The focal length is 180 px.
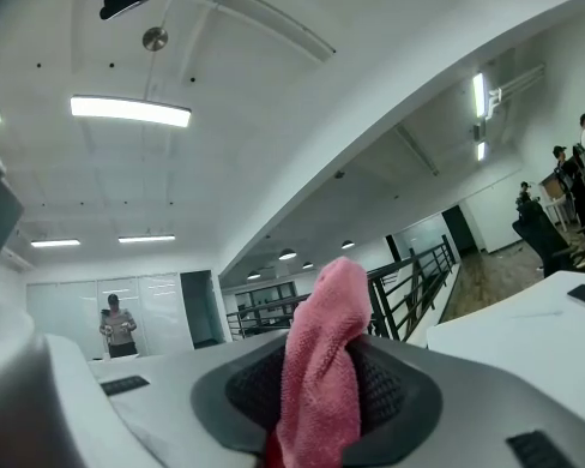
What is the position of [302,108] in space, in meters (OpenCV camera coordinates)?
(0.083, -1.559, 1.999)

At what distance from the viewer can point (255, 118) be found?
252.8 cm

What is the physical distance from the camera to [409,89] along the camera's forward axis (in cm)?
98.4

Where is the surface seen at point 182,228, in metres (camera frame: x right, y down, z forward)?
(-3.070, -0.158, 4.790)

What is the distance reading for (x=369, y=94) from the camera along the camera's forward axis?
127.8cm

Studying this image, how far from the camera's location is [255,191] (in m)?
3.007

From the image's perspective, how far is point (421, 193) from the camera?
16.349 feet

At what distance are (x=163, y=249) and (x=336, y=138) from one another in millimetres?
4928

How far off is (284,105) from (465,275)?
16.514ft

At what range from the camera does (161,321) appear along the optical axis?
3.814m

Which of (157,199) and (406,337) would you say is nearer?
(406,337)

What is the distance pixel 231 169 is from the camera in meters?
3.482

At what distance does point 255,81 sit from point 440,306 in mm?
4087

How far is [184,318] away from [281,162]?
442.1 cm

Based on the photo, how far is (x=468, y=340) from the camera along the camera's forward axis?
313 mm

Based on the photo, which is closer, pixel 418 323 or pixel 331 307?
pixel 331 307

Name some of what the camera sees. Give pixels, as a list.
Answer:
- cloth [324,366]

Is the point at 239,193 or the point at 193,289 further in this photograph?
the point at 193,289
